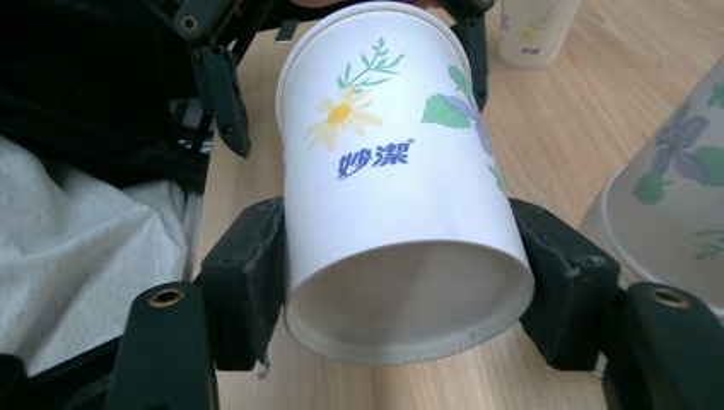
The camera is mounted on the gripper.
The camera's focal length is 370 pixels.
When you look at this photo, can you tell me which of the two, the point at [69, 291] or the point at [668, 181], is positioned farther away from the camera that took it? Answer: the point at [69, 291]
When you look at this photo, can you tell me which of the two, the point at [139, 204] or the point at [692, 214], is positioned farther away from the camera that took it? Answer: the point at [139, 204]
When you look at this photo, can you tell me which of the two, the point at [248, 342] or the point at [77, 159], is positioned farther away from the camera that took it? Answer: the point at [77, 159]
What distance is the point at [400, 178] from the camera at? Roughly is fine. Don't use digits. Answer: seven centimetres
